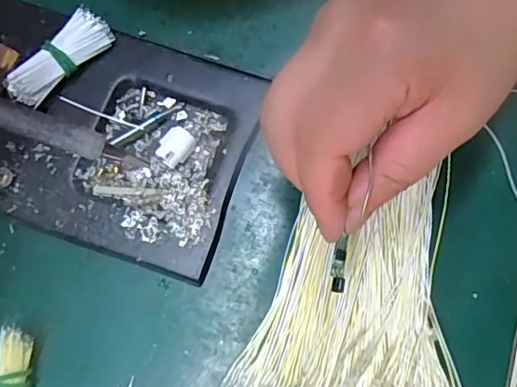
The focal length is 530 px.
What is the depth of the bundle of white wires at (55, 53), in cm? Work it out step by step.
Endpoints: (16, 102), (103, 20)
True size ≈ 5.6 cm
Size in the image = √((103 − 16)² + (102 − 20)²) = 120 px
Distance from the camera = focal length × true size / size in the image = 530 × 5.6 / 120 = 24.7 cm
